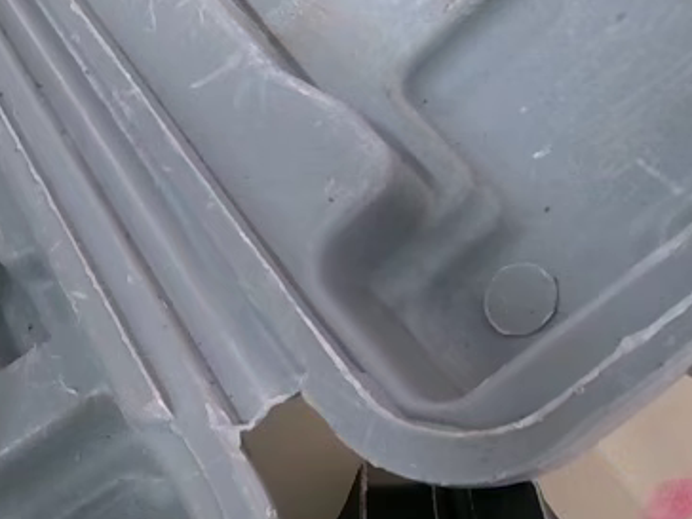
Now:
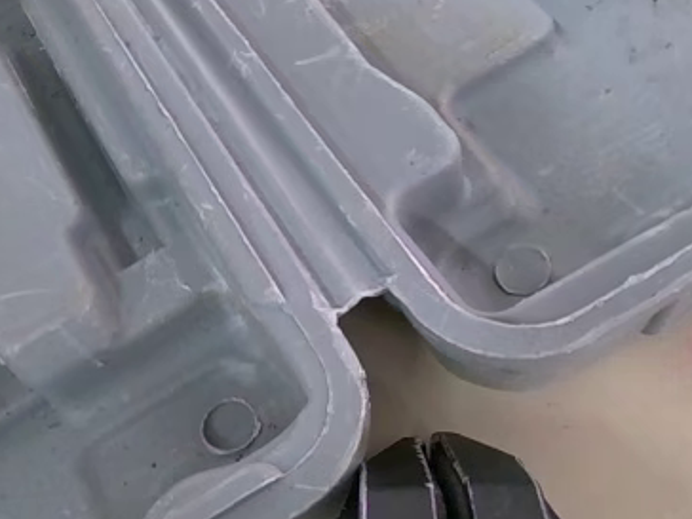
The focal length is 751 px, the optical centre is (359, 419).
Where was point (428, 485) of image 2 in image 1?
on the gripper
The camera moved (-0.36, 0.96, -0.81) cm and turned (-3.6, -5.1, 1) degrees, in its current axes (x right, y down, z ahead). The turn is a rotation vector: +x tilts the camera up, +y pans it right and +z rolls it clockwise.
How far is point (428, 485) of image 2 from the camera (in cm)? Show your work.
Same point in image 1: it moves with the camera, so can't triangulate
Depth by eye ≈ 8.2 cm
